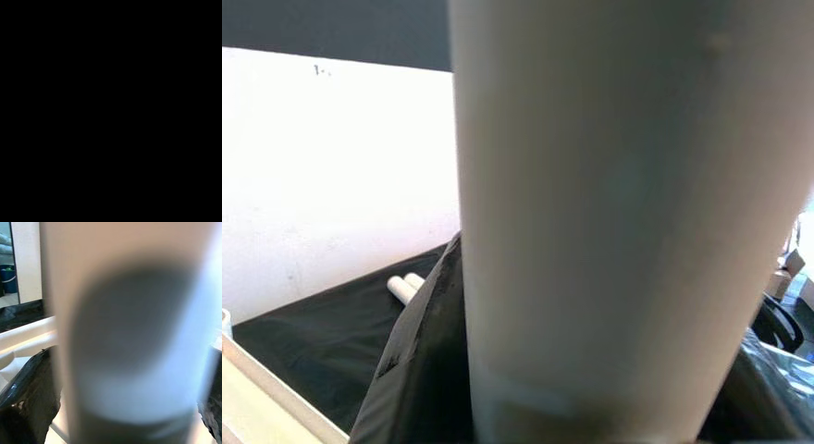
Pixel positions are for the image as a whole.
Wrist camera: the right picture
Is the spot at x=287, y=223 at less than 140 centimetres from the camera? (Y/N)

Y

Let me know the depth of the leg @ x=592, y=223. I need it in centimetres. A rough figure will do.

5 centimetres

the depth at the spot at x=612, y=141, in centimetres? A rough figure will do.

4 centimetres

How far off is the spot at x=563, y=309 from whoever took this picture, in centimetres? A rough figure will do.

5 centimetres

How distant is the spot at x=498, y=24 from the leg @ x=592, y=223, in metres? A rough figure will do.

0.03 metres

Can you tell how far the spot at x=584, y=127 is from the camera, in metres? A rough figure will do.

0.04 metres

